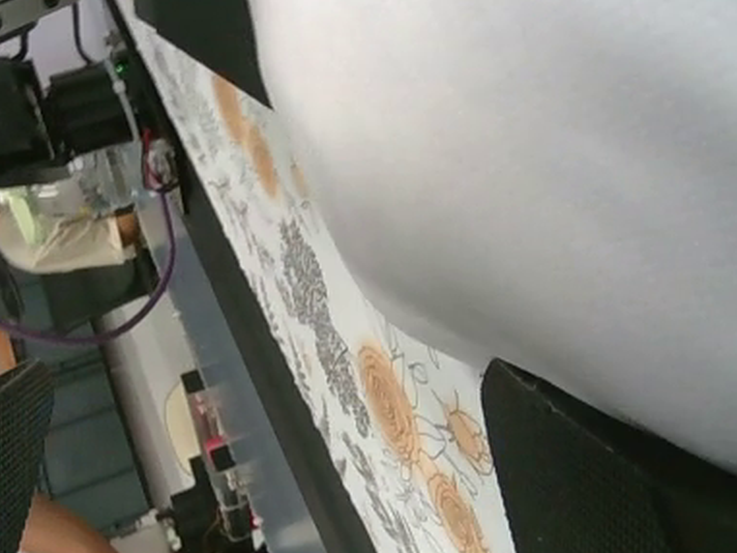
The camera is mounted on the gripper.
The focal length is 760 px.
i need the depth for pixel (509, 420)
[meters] About 0.138 m
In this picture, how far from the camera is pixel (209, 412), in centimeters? About 95.8 cm
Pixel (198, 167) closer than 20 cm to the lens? No
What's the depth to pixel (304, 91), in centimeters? About 13.5 cm
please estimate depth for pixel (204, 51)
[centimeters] About 21.2 cm
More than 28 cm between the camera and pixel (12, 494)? No
